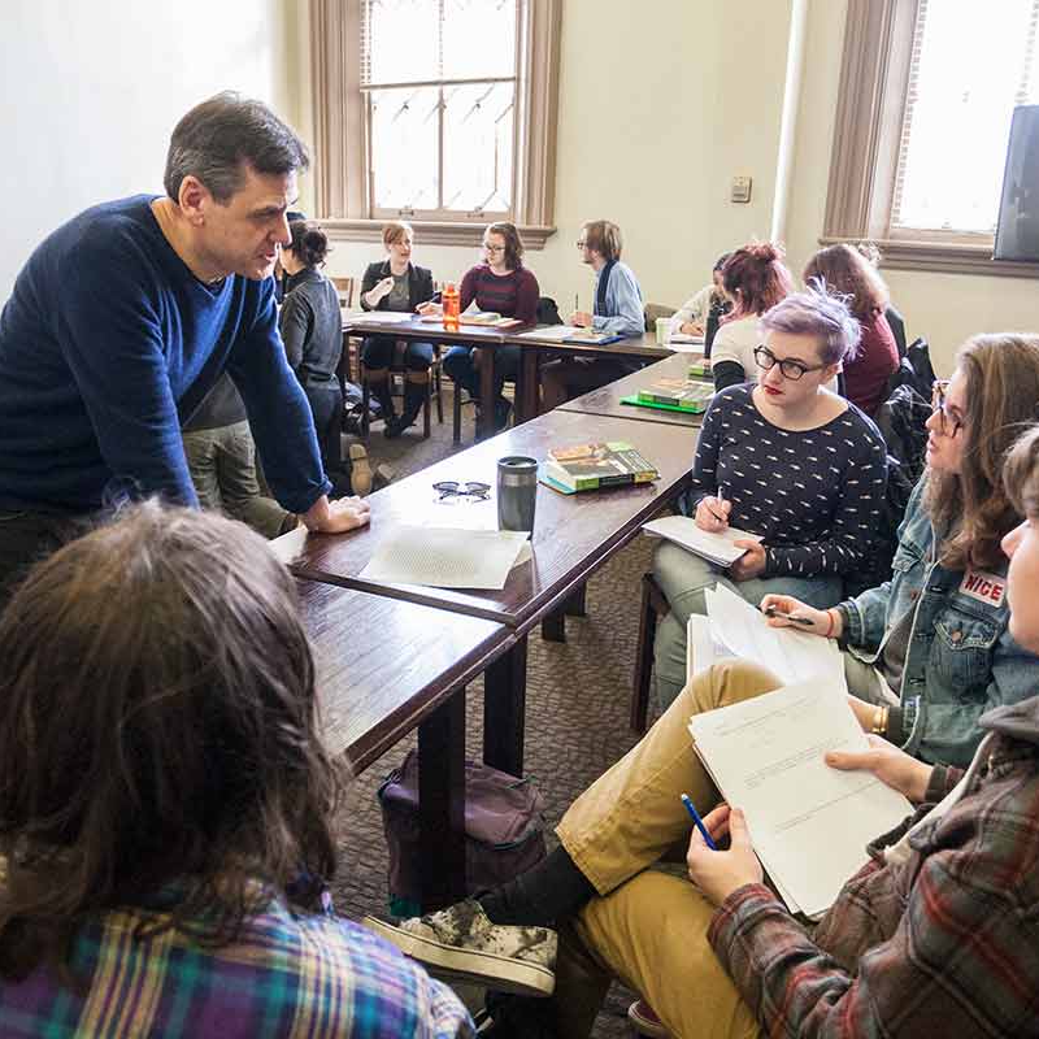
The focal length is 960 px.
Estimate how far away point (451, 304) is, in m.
5.154
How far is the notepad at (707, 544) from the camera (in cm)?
210.9
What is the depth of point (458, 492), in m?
2.024
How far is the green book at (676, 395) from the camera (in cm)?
299.6
